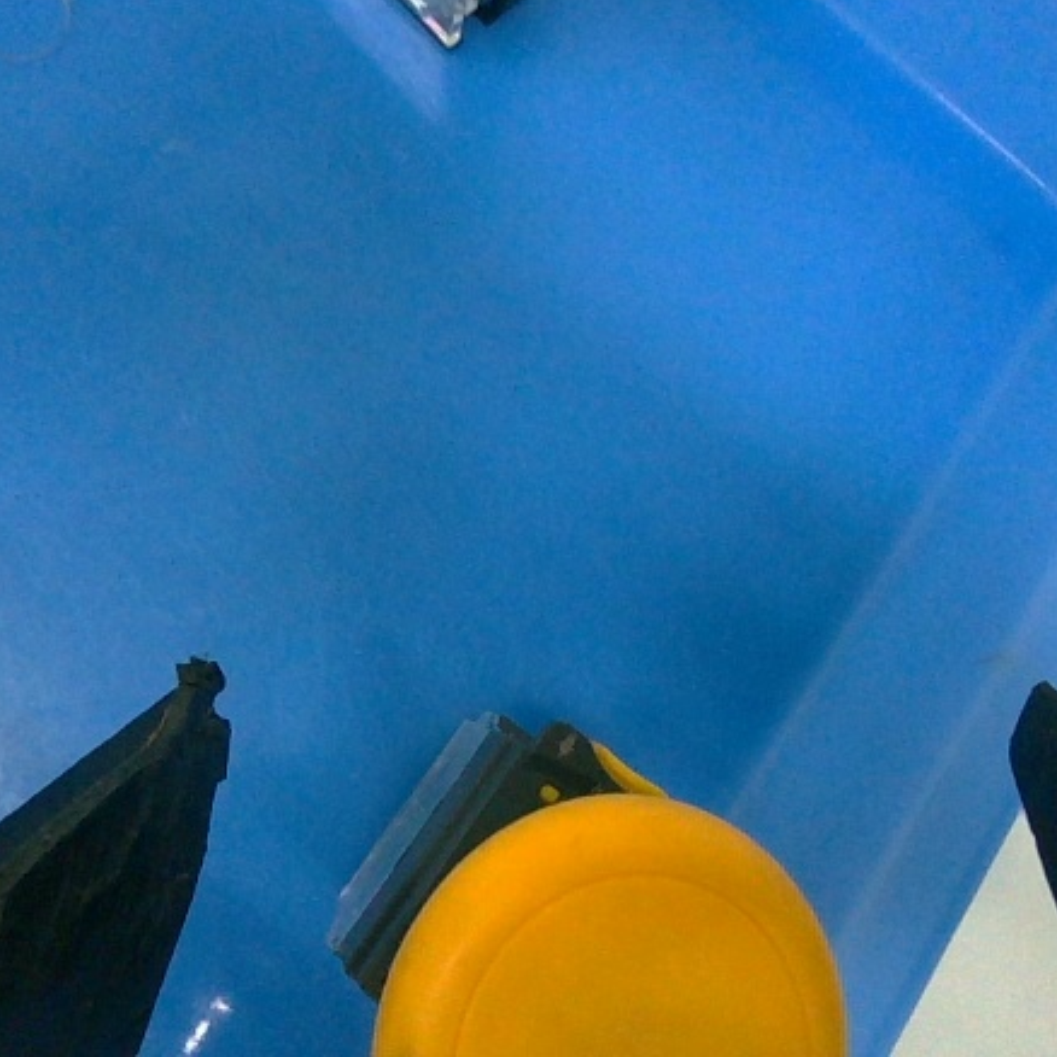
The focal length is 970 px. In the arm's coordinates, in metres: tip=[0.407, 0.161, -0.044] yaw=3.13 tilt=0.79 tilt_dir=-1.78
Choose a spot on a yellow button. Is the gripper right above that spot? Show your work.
Yellow button: at (621, 925)
Where the gripper would land: (563, 719)
Error right in the picture: about -0.006 m, after correcting for the viewing angle (in raw pixels, the point is right of the landing spot)
Error up in the picture: about -0.016 m
Picture right, in the arm's axes = (cos(yaw), sin(yaw)) = (cos(3.13), sin(3.13)) = (-1.000, 0.012)
Picture up, in the arm's axes = (-sin(yaw), cos(yaw)) = (-0.012, -1.000)
Move = error right * picture right + error up * picture up = -0.006 * (-1.000, 0.012) + (-0.016) * (-0.012, -1.000) = (0.006, 0.016) m
Goal = tip + move = (0.407, 0.161) + (0.006, 0.016) = (0.413, 0.177) m
Distance to move = sqrt(0.006^2 + 0.016^2) = 0.017 m
Lined up (within 0.02 m)? 0.017 < 0.02, so yes
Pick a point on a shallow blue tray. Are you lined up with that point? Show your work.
Shallow blue tray: at (717, 368)
Where the gripper would land: (563, 719)
Error right in the picture: about 0.032 m
Error up in the picture: about 0.061 m
Picture right, in the arm's axes = (cos(yaw), sin(yaw)) = (cos(3.13), sin(3.13)) = (-1.000, 0.012)
Picture up, in the arm's axes = (-sin(yaw), cos(yaw)) = (-0.012, -1.000)
Move = error right * picture right + error up * picture up = 0.032 * (-1.000, 0.012) + 0.061 * (-0.012, -1.000) = (-0.033, -0.061) m
Goal = tip + move = (0.407, 0.161) + (-0.033, -0.061) = (0.374, 0.100) m
Distance to move = sqrt((-0.033)^2 + (-0.061)^2) = 0.069 m
Lined up (within 0.02 m)? 0.069 >= 0.02, so no
